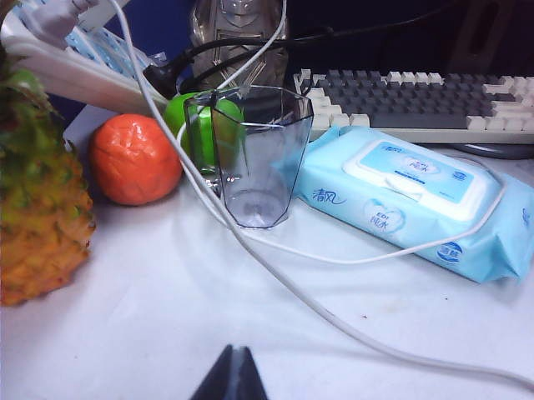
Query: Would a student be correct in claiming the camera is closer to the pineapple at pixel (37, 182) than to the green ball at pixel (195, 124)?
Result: yes
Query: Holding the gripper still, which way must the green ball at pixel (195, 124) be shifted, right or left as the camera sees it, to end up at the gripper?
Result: right
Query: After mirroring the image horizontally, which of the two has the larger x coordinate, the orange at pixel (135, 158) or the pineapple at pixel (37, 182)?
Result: the pineapple
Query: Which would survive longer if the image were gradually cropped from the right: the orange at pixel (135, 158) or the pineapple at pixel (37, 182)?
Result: the pineapple
